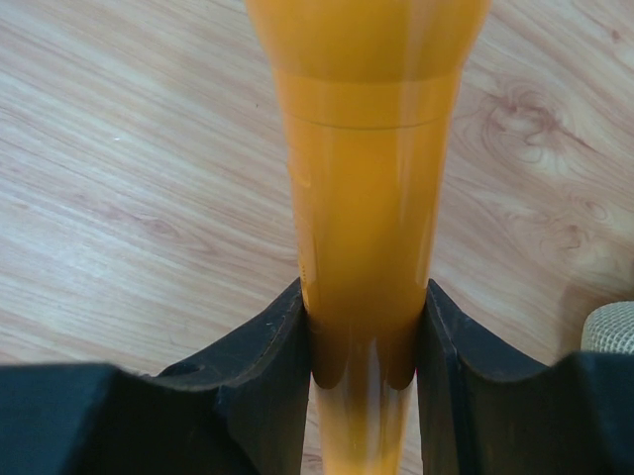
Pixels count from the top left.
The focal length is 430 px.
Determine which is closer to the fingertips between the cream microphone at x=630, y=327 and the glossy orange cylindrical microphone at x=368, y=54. glossy orange cylindrical microphone
